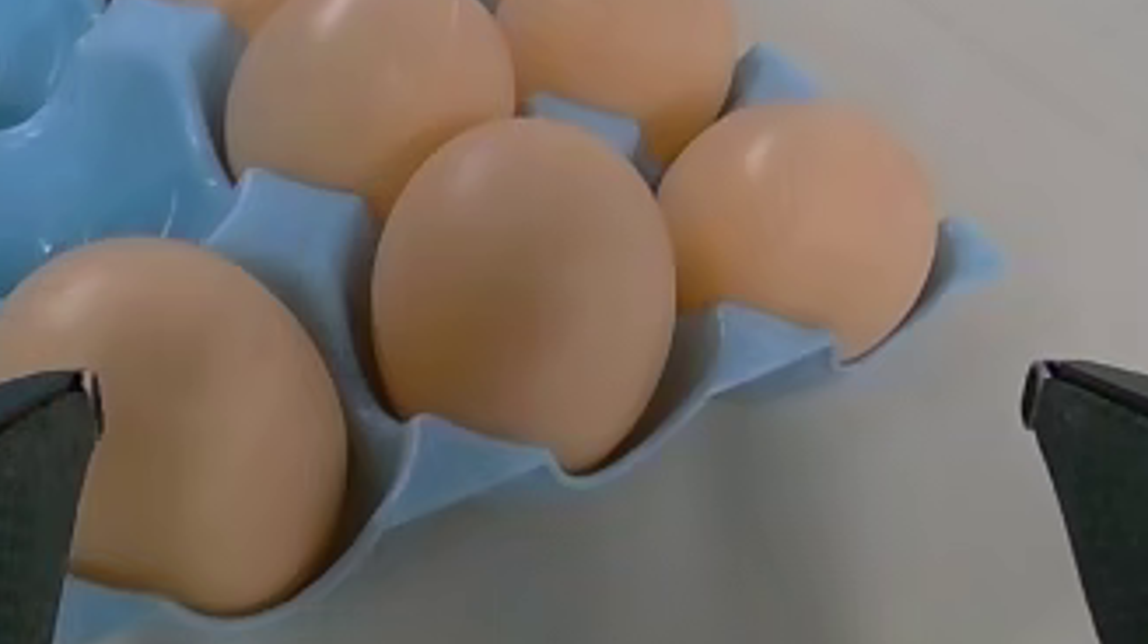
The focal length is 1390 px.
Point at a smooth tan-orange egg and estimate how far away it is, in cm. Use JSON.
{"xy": [796, 208], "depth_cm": 19.7}
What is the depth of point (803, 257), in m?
0.195
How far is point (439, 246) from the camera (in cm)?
18.2
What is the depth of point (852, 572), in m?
0.197
